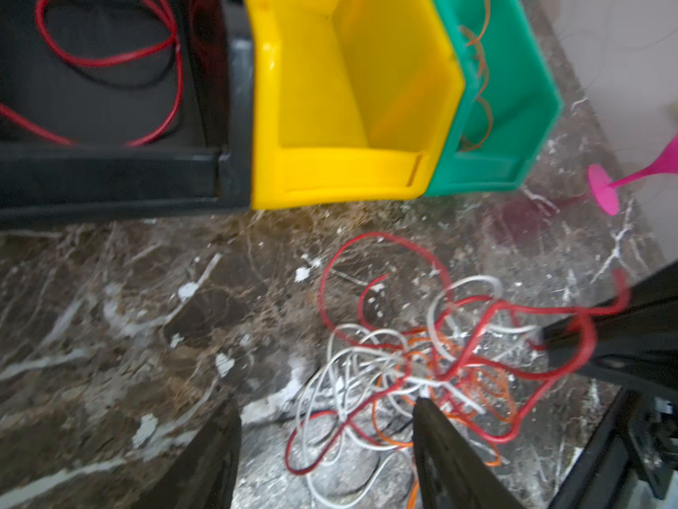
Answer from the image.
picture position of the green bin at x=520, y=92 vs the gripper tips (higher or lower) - Higher
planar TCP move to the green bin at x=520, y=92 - Right 160 mm, up 93 mm
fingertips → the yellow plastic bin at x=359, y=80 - 222 mm
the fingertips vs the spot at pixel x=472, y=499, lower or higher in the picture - Higher
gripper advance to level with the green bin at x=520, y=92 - 203 mm
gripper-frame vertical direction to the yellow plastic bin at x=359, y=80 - Up
